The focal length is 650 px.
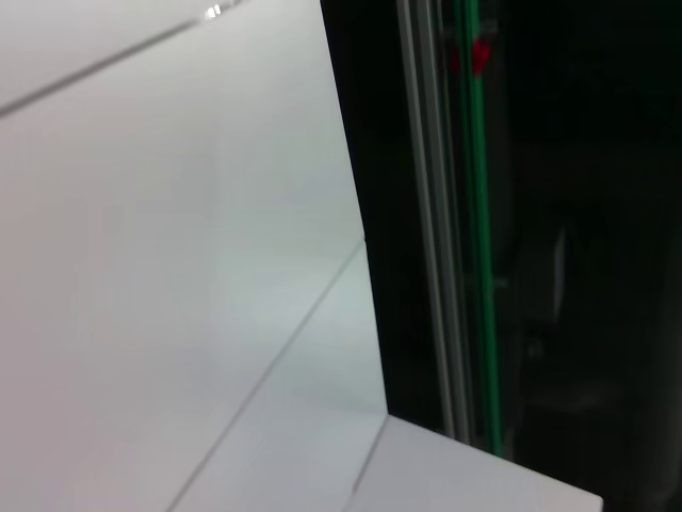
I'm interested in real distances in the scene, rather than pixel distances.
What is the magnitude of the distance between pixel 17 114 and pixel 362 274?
0.67 m

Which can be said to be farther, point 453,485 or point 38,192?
point 453,485

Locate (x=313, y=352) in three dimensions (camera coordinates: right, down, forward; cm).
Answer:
(-2.9, 13.6, 94.1)

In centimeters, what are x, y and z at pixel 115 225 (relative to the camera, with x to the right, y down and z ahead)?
(-19.1, -2.9, 57.2)

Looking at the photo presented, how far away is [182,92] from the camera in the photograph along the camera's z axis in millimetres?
626

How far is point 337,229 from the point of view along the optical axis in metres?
0.96

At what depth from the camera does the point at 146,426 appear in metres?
0.64

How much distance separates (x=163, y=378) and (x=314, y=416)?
35.7 centimetres

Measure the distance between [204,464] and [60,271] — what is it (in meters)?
0.31

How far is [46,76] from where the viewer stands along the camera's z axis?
0.49m

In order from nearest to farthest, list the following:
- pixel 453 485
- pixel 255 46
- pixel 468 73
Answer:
pixel 255 46
pixel 453 485
pixel 468 73

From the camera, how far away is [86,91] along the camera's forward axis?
52.7 centimetres

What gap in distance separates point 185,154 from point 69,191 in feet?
0.47

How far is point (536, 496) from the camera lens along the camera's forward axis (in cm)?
100.5

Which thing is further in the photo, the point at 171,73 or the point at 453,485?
the point at 453,485

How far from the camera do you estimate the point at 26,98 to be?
0.48 m

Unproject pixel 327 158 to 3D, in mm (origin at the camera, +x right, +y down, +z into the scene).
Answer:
(-9, -140, 901)

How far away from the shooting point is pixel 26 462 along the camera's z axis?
0.52 m

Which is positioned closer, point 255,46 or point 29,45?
point 29,45

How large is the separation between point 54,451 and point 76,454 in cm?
2.5

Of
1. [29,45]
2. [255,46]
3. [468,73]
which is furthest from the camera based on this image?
[468,73]

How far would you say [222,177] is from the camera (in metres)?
0.70

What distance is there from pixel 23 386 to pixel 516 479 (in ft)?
2.60
